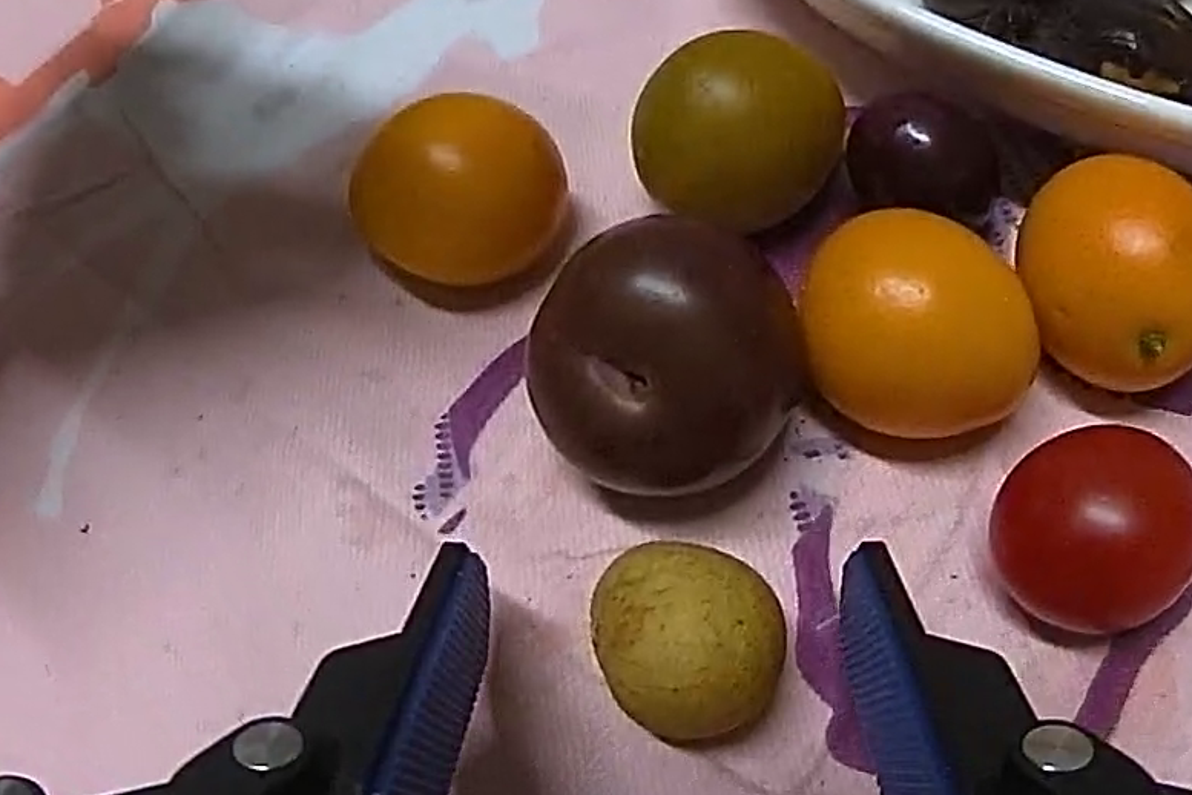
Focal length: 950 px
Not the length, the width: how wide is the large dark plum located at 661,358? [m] roughly 0.039 m
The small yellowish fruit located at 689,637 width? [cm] roughly 2.5 cm
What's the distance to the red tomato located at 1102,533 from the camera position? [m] roughly 0.113 m
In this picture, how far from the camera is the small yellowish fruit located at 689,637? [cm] roughly 11.2 cm
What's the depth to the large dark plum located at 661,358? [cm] roughly 12.5 cm
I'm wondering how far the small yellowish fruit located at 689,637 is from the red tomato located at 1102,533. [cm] roughly 5.5 cm
